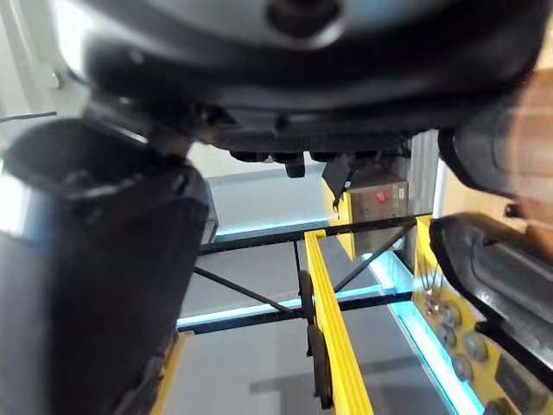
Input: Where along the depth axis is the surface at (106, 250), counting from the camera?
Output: 1.9 inches
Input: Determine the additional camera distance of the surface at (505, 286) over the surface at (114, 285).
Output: 9.9 inches
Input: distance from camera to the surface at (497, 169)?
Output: 11.8 inches
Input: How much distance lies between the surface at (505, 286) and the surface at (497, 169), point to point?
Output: 5.3 inches
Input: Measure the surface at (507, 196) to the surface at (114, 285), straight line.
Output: 15.1 inches
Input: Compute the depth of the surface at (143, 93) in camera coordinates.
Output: 2.1 inches
